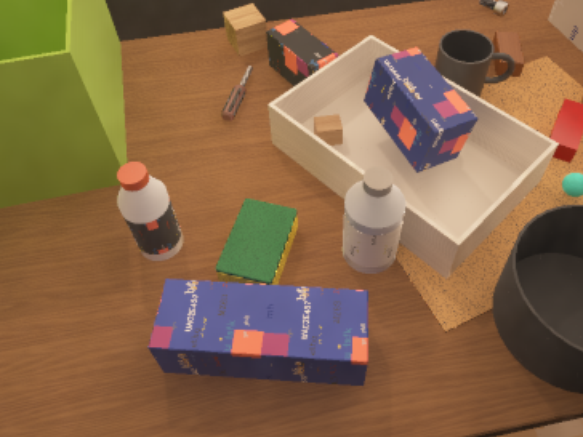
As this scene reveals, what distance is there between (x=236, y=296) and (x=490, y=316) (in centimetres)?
28.3

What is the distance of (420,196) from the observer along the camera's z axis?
2.334 feet

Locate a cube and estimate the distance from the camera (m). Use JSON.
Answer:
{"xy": [245, 29], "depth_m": 0.853}

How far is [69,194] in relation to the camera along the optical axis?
74.5 cm

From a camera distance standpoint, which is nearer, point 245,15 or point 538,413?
point 538,413

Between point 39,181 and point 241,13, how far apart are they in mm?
398

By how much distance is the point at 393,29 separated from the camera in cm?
91.2

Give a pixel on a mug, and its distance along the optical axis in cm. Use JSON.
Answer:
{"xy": [470, 52], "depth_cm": 80.4}

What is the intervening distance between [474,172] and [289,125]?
253mm

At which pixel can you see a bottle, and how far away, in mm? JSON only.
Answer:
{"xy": [148, 213], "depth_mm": 604}

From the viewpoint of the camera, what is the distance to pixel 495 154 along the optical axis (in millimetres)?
741

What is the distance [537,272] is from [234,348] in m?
0.36

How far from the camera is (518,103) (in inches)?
31.51

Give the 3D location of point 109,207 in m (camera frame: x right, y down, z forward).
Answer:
(-0.235, -0.016, 0.731)

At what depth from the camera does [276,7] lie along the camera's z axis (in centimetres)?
110.3

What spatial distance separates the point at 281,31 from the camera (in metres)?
0.82

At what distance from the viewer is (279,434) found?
0.57 meters

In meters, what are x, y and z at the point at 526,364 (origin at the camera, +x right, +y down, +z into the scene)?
(0.241, 0.149, 0.580)
